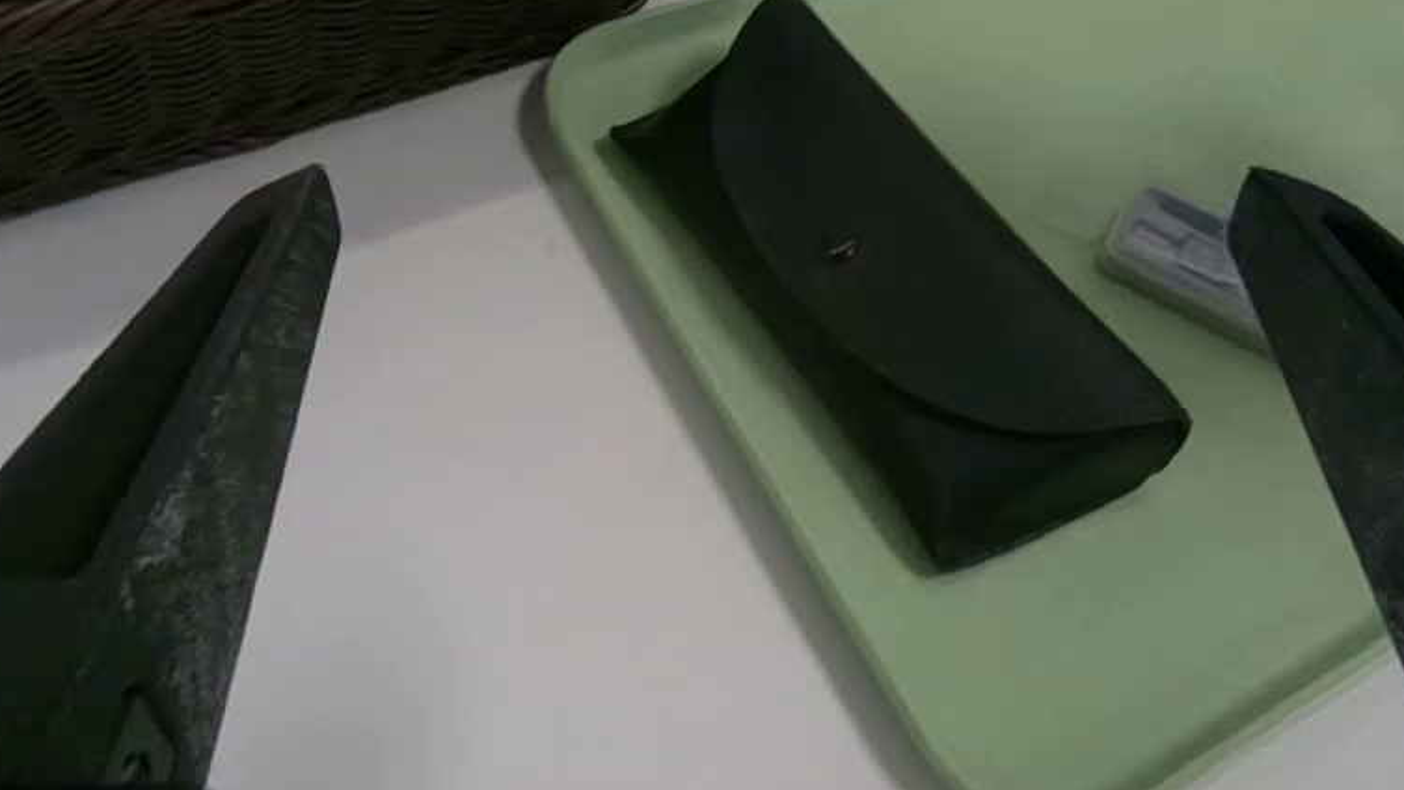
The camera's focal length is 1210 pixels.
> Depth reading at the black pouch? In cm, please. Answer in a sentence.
The distance between the camera and the black pouch comes out to 28.7 cm.
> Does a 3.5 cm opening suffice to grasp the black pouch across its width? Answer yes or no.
no
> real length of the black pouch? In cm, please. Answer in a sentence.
The actual length of the black pouch is close to 15.6 cm.
